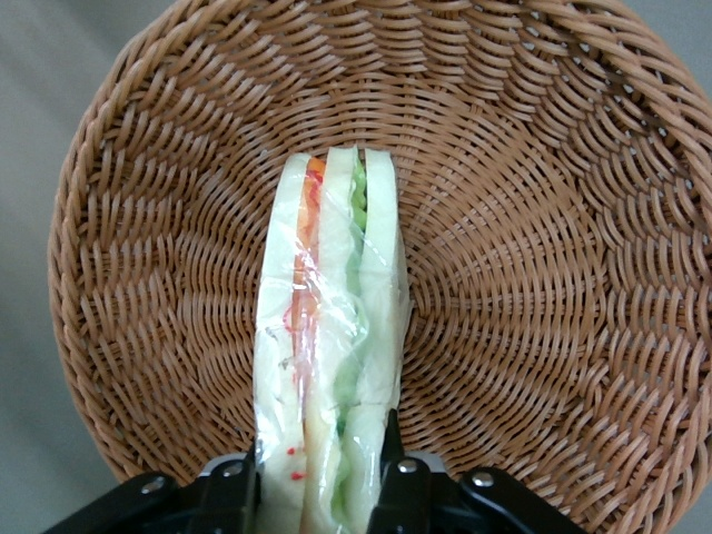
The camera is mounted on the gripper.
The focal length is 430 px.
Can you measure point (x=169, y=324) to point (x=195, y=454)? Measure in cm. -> 7.1 cm
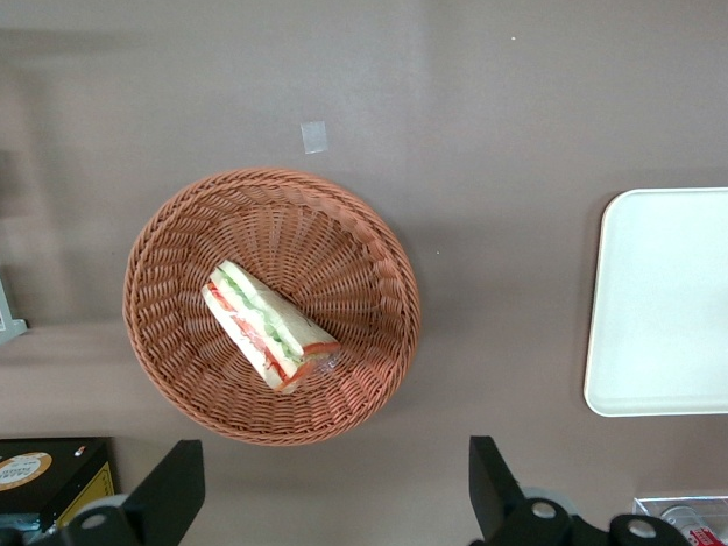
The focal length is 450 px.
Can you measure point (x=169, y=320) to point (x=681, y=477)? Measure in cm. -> 64.6 cm
